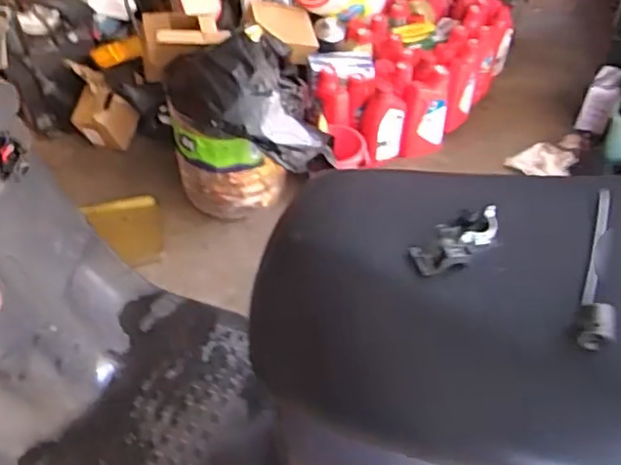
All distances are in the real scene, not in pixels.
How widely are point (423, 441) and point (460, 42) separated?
5.187 ft

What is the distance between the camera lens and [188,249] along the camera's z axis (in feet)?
4.957

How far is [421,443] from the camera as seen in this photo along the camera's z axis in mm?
426

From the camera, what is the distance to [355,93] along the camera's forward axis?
5.376 feet

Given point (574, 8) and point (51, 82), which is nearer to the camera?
point (51, 82)

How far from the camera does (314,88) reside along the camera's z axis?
1.708m

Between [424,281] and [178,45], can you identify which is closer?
[424,281]

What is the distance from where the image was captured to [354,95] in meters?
1.641

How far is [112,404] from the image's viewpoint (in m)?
0.916

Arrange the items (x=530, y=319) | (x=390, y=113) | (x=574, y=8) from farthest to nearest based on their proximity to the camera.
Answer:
(x=574, y=8)
(x=390, y=113)
(x=530, y=319)

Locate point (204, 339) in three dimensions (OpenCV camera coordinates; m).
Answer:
(-0.163, 0.164, 0.980)

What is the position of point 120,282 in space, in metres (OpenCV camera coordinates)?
(-0.310, 0.082, 1.043)

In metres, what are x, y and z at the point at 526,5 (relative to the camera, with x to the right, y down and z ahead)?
(0.876, -0.920, 2.585)

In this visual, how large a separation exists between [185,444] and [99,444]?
122 mm

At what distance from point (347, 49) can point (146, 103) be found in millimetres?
576

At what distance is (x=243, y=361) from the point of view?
95.2cm

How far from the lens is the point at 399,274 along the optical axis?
1.487ft

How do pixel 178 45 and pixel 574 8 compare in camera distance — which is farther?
pixel 574 8

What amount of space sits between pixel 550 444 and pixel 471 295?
0.344ft

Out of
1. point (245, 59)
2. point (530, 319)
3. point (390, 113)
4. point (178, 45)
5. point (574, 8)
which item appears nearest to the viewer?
point (530, 319)

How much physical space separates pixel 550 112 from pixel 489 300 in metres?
1.895

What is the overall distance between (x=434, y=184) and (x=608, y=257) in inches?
5.48

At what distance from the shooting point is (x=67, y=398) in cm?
89.8
